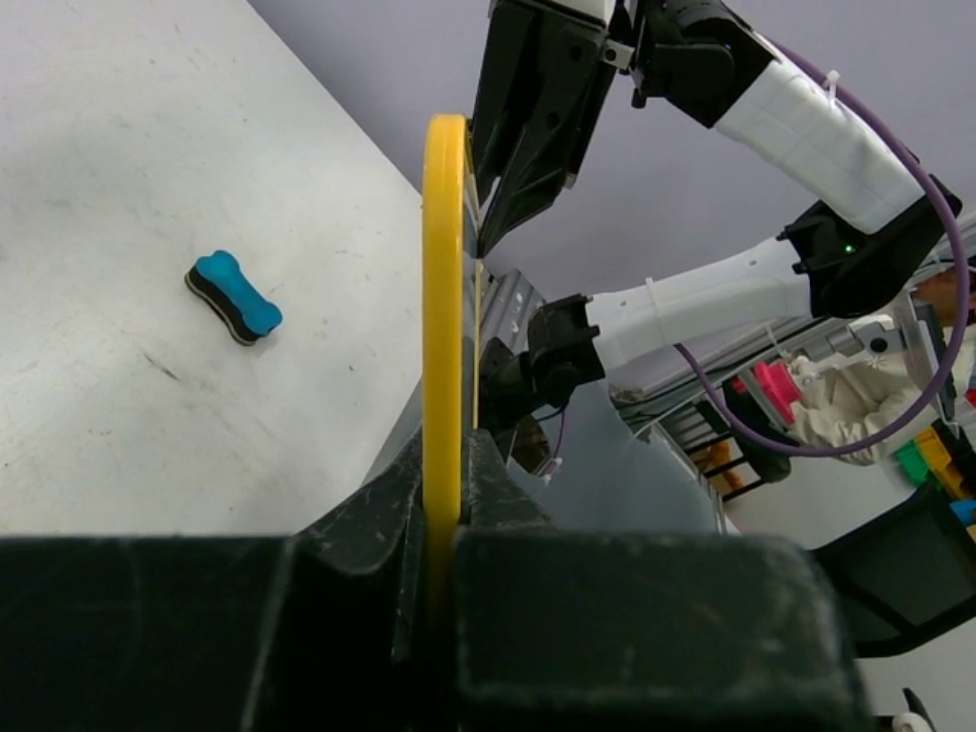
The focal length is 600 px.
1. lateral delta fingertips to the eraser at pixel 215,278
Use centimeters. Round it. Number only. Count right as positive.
-19
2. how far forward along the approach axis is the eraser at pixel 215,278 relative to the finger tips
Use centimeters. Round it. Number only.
25
